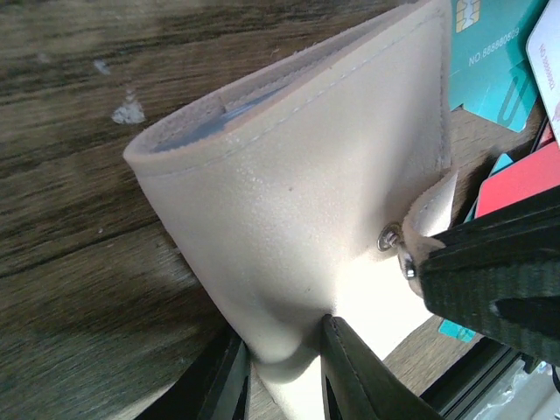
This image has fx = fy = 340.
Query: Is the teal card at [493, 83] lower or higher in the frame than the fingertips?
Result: higher
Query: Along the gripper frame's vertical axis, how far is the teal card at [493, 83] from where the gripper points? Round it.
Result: up by 6 centimetres
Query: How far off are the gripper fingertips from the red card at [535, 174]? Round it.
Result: ~15 centimetres
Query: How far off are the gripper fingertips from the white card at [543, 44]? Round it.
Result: ~14 centimetres
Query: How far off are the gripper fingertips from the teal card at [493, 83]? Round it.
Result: ~11 centimetres
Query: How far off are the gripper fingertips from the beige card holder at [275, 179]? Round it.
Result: ~5 centimetres
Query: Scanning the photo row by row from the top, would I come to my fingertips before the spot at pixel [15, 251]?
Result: no
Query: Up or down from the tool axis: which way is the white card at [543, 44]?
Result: up
